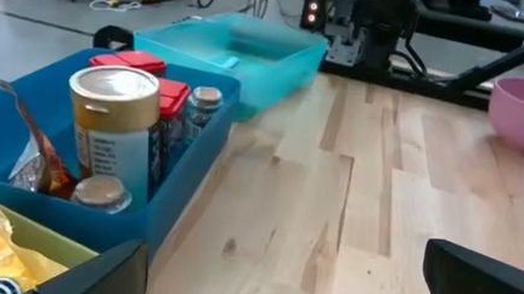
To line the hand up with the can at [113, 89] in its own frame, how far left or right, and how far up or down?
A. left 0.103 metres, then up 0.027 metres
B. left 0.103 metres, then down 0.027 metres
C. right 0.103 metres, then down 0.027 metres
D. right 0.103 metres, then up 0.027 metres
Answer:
A
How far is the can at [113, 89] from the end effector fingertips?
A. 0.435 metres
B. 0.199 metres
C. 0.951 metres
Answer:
B
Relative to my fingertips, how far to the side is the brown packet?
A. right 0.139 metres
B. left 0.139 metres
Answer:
B
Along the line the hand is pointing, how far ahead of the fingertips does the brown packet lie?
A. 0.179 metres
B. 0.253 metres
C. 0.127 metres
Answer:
C
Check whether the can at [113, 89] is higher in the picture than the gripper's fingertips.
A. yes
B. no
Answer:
A
